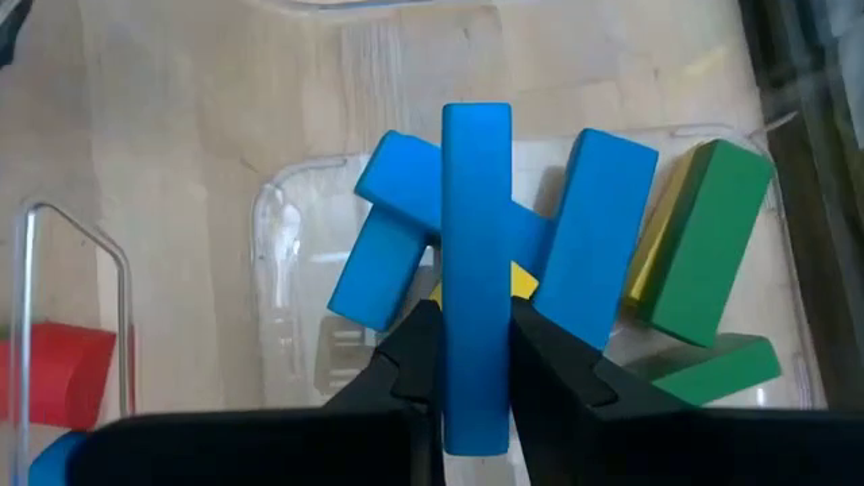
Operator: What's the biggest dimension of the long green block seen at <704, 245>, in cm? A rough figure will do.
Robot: 8 cm
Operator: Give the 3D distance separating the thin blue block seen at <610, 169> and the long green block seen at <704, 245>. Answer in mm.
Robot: 45 mm
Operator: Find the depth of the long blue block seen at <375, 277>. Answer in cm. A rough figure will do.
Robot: 17 cm
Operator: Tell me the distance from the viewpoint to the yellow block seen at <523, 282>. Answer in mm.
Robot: 152 mm
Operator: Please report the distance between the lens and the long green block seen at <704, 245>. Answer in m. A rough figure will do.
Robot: 0.16 m
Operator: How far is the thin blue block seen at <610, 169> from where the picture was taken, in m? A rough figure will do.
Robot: 0.16 m
